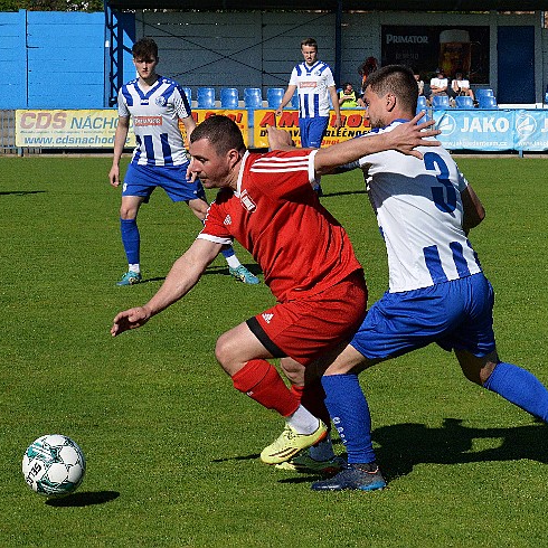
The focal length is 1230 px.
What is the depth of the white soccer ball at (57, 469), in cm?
501.6
